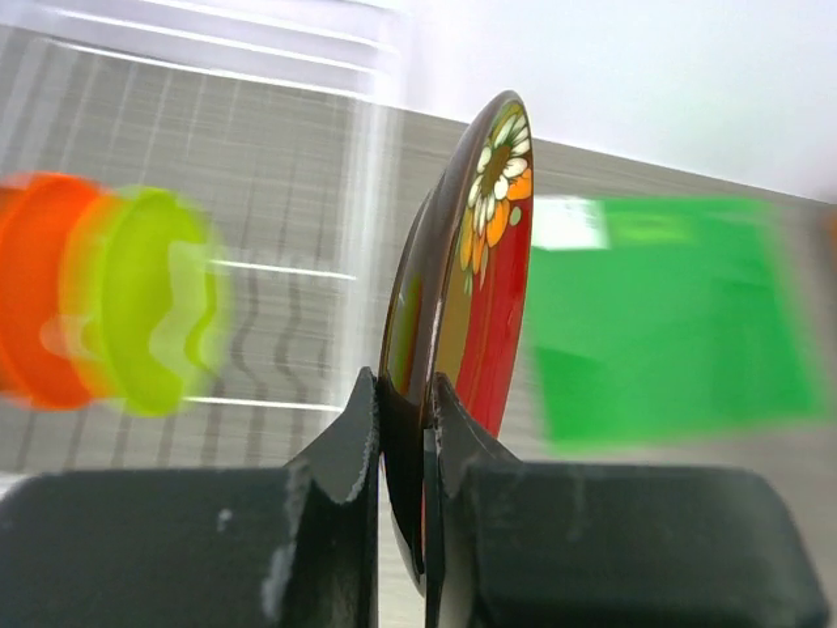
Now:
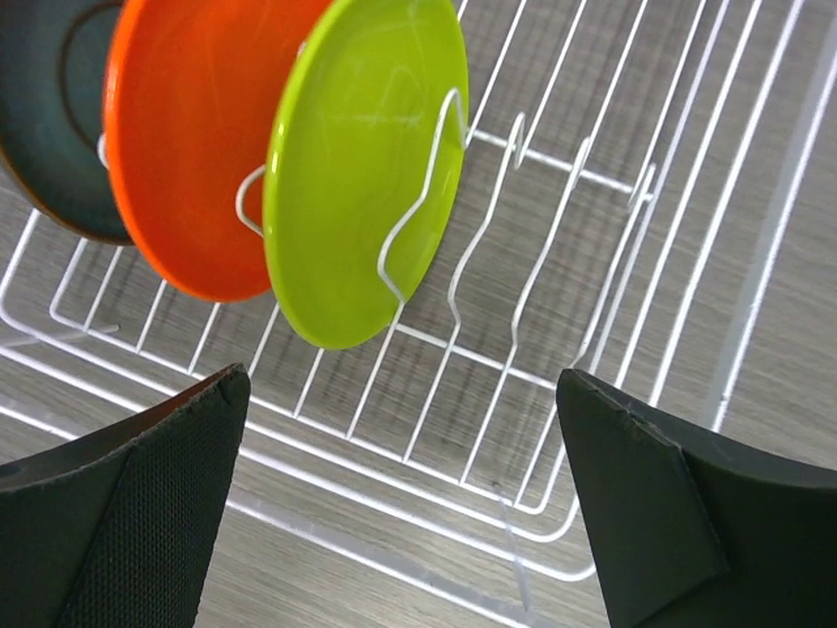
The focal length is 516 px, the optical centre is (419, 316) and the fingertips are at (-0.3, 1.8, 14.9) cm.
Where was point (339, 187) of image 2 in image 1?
[139, 315]
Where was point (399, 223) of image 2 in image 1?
[187, 327]
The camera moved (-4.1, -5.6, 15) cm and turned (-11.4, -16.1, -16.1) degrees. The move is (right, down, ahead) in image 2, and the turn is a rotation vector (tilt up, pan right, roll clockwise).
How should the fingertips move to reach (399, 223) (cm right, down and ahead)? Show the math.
In image 1: (187, 327)
Lens distortion: too large to triangulate
Depth by eye: about 23.8 cm
Right of the camera = (x - centre x) * depth / focal length = (399 - 419) * 23.8 / 516 = -0.9 cm
Down from the camera = (y - centre y) * depth / focal length = (223 - 316) * 23.8 / 516 = -4.3 cm
Offset = (right, down, depth) - fingertips = (-0.9, -4.3, 23.8) - (-0.3, 1.8, 14.9) = (-0.6, -6.1, 8.9) cm
Would closing now pinch that exact spot? no
